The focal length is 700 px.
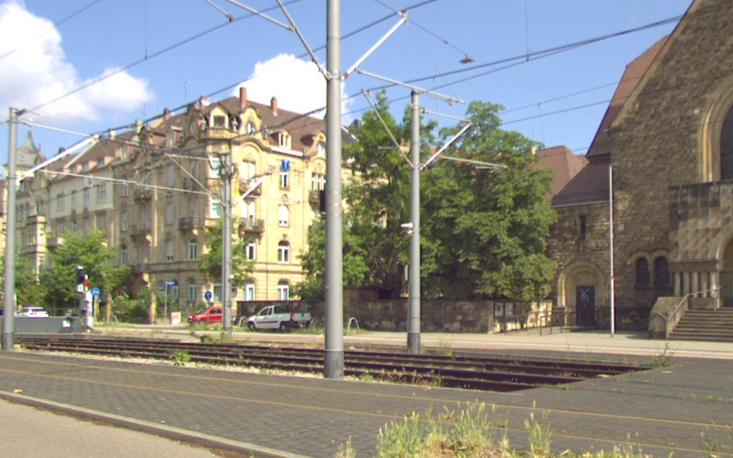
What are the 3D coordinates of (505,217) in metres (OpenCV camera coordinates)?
(7.09, -0.56, 34.87)

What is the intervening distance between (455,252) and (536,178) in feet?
18.2

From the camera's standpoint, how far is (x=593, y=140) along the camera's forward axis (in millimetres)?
45962

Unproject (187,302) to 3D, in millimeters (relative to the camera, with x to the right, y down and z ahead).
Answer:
(-16447, 6665, 65235)

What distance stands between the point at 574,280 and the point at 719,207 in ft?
34.0

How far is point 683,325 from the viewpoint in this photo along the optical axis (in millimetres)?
29576

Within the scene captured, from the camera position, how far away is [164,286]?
2685 inches

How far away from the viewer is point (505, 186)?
3502cm

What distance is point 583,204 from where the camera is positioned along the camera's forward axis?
3888 cm

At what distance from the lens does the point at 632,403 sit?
28.2ft

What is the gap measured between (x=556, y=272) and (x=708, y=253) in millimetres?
10290

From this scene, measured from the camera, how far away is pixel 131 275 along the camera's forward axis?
7253 cm

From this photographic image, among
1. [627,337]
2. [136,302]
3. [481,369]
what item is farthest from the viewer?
[136,302]

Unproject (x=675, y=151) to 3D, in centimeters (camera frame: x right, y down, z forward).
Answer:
(1590, -384, 3525)

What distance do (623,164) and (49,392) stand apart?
3307cm

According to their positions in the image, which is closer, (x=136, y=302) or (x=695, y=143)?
(x=695, y=143)

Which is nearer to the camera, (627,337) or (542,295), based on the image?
(627,337)

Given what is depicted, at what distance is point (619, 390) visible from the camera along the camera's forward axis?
1011 centimetres

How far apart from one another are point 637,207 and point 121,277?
51.6 metres

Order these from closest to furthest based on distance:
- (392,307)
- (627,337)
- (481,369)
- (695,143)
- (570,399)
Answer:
(570,399) < (481,369) < (627,337) < (695,143) < (392,307)

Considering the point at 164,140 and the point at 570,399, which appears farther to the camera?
the point at 164,140

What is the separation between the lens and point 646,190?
36131 millimetres

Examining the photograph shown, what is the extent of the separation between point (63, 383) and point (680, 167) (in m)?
31.8
